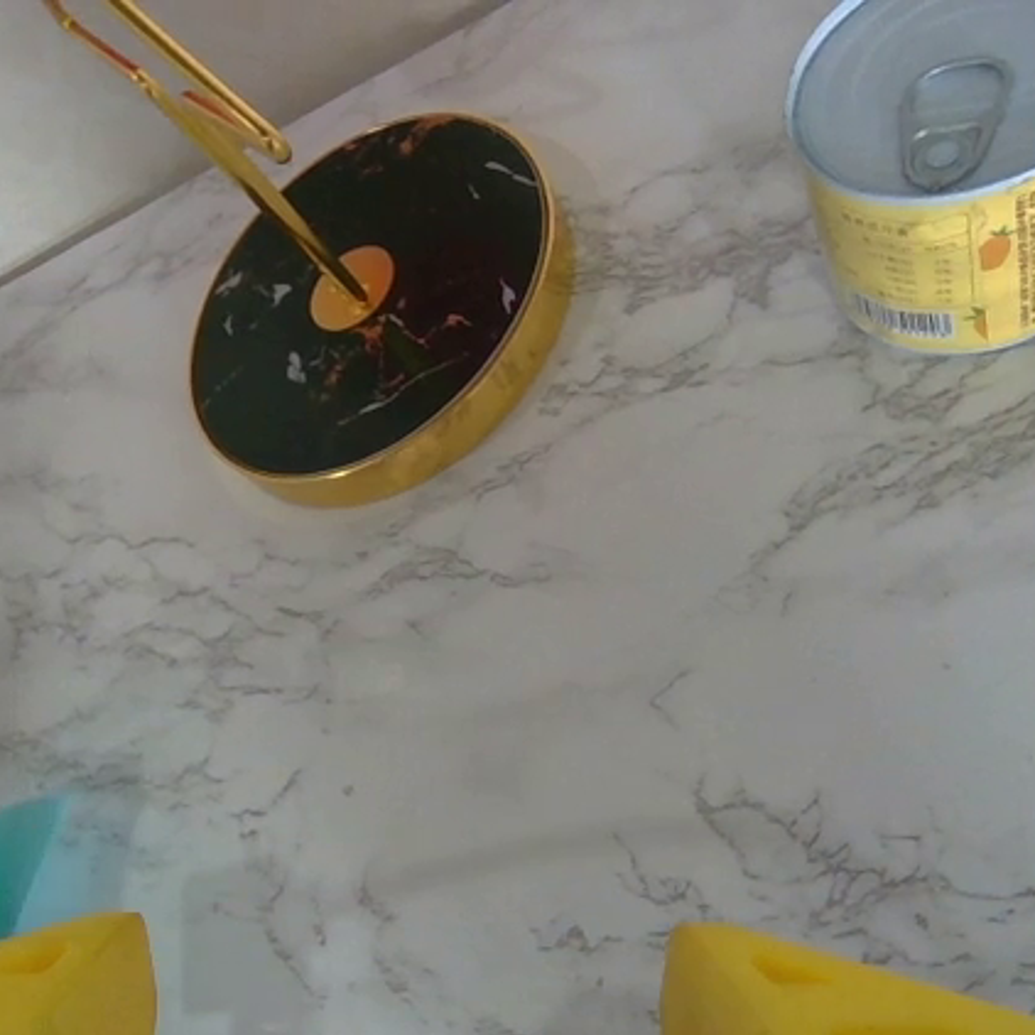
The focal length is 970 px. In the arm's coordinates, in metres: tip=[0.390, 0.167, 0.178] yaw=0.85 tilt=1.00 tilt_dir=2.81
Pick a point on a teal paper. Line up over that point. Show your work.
Teal paper: at (15, 859)
Spot straight below the gripper: (776, 1029)
Gap right in the picture ≈ -0.262 m
Gap up in the picture ≈ 0.062 m
Picture right, in the arm's axes = (cos(yaw), sin(yaw)) = (cos(0.85), sin(0.85)) = (0.660, 0.751)
Picture up, in the arm's axes = (-sin(yaw), cos(yaw)) = (-0.751, 0.660)
Move = gap right × picture right + gap up × picture up = -0.262 × (0.660, 0.751) + 0.062 × (-0.751, 0.660) = (-0.219, -0.156) m
Goal = tip + move = (0.390, 0.167) + (-0.219, -0.156) = (0.171, 0.011) m
Length of the move = √((-0.219)² + (-0.156)²) = 0.269 m
Lined up to begin with (within 0.02 m)? 0.269 ≥ 0.02, so no
